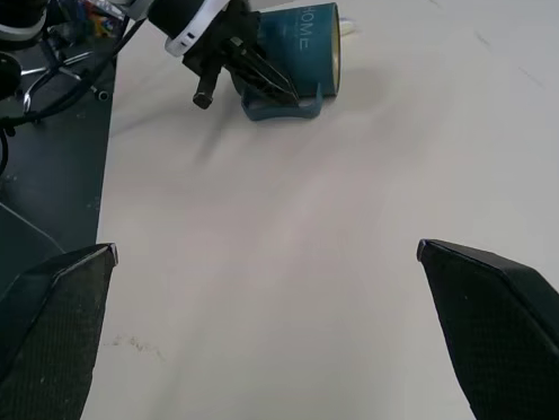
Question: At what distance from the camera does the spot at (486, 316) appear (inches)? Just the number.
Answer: 3.0

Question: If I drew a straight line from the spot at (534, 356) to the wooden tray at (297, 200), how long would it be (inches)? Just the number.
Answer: Not in view.

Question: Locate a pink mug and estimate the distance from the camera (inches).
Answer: Not in this picture.

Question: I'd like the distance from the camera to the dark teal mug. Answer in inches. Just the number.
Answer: 14.8

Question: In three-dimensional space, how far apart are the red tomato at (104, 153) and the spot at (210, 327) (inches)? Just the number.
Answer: Not in frame.

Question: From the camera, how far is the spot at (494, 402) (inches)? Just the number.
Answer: 3.0

